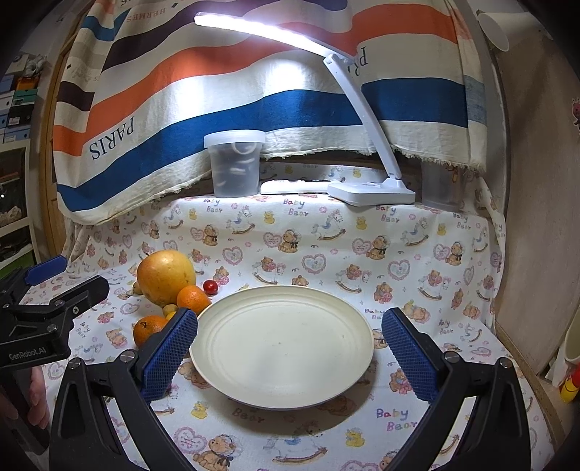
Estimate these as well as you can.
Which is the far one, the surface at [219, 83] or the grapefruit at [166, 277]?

The surface at [219, 83].

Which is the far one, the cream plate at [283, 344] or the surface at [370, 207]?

The surface at [370, 207].

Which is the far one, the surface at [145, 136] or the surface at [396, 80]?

The surface at [145, 136].

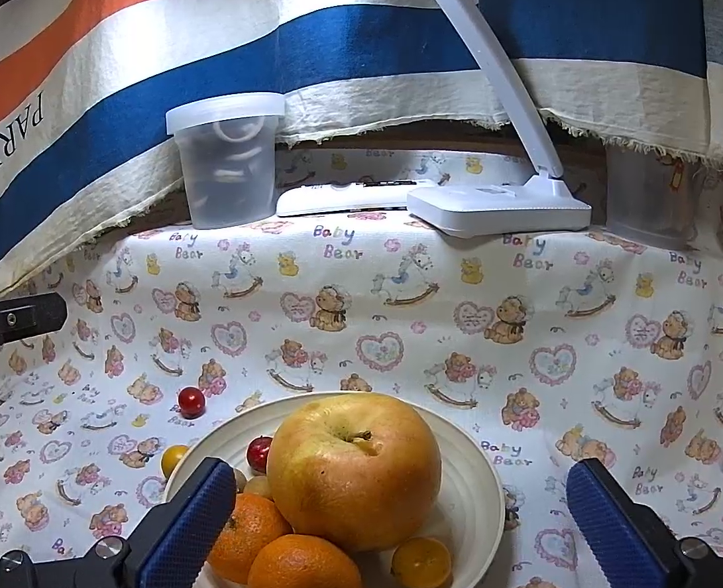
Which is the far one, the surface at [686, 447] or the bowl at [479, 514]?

The surface at [686, 447].

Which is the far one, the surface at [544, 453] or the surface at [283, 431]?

The surface at [544, 453].

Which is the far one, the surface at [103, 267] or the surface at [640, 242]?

The surface at [103, 267].

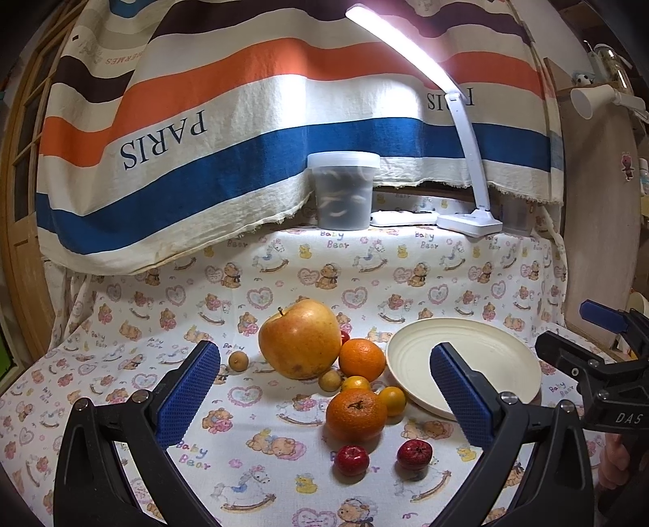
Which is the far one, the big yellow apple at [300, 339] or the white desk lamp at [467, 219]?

The white desk lamp.

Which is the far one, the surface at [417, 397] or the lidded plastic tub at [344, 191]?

The lidded plastic tub at [344, 191].

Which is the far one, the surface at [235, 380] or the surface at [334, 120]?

The surface at [334, 120].

